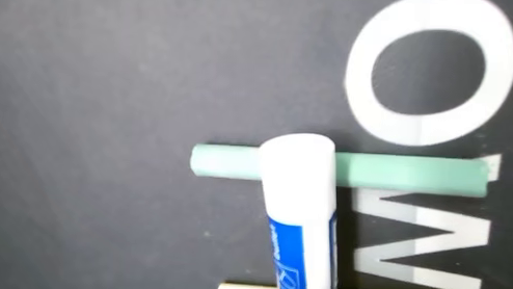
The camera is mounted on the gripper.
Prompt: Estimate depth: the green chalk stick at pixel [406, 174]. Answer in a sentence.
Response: It's roughly 9.5 cm from the lens.

